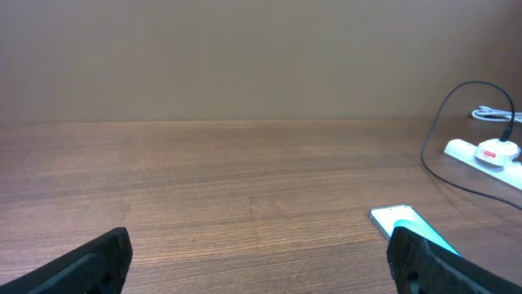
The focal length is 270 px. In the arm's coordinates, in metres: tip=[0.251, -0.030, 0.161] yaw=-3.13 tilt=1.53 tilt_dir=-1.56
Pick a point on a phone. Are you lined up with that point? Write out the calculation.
Phone: pixel (400, 216)
Going straight down, the gripper lands: below the image
Gap right in the image ≈ 0.204 m
Gap up in the image ≈ 0.207 m
Image right, in the arm's axes = (cos(yaw), sin(yaw)) = (cos(-3.13), sin(-3.13)) = (-1.000, -0.012)
Image up, in the arm's axes = (-sin(yaw), cos(yaw)) = (0.012, -1.000)
Move = gap right × image right + gap up × image up = 0.204 × (-1.000, -0.012) + 0.207 × (0.012, -1.000) = (-0.202, -0.209) m
Goal = tip + move = (0.251, -0.030) + (-0.202, -0.209) = (0.049, -0.239) m
Distance to move = √((-0.202)² + (-0.209)²) = 0.291 m
Lined up (within 0.02 m)? 0.291 ≥ 0.02, so no
